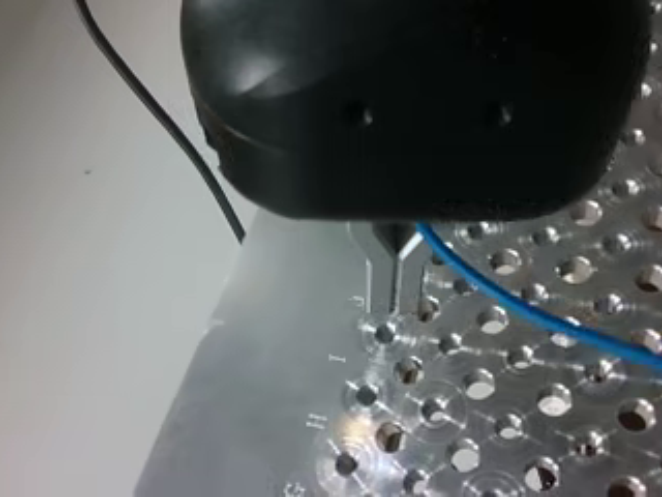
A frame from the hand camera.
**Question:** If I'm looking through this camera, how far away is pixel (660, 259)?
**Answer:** 0.178 m

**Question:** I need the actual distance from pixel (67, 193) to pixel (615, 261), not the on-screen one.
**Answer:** 1.308 m

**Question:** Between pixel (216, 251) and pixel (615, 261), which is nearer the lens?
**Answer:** pixel (615, 261)

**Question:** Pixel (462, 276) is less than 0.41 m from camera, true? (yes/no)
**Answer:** yes

